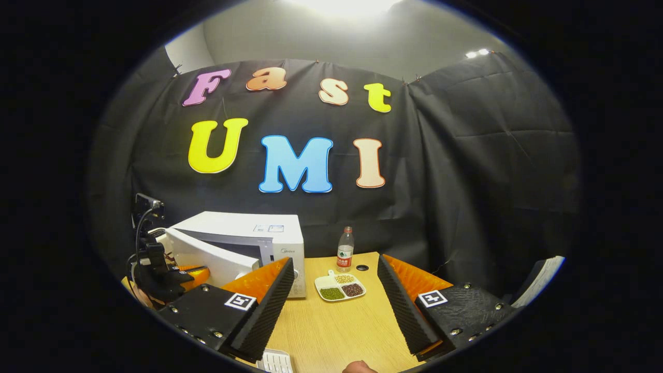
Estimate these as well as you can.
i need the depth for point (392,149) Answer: In this image, the depth of point (392,149) is roughly 0.901 m.
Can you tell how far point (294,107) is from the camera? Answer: The depth at point (294,107) is 0.752 m.
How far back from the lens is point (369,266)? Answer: The z-distance from the camera to point (369,266) is 0.641 m.
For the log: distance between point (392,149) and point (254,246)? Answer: Between point (392,149) and point (254,246), the distance is 0.881 m.
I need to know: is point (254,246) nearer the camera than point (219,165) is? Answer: yes
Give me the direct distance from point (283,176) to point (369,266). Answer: Measured point to point, point (283,176) and point (369,266) are 0.602 m apart.
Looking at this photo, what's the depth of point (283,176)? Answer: Measured from the camera, point (283,176) is 0.736 m away.
